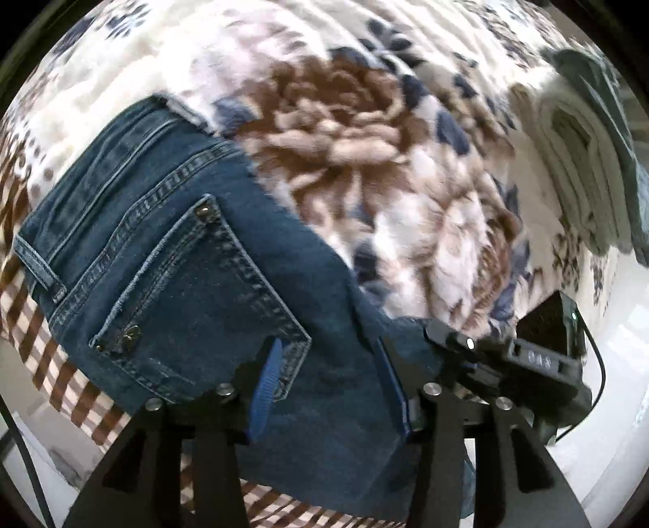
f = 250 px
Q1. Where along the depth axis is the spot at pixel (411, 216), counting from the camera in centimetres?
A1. The distance between the lens and the spot at pixel (411, 216) is 19.1 cm.

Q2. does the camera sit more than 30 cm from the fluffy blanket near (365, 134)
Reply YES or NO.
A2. NO

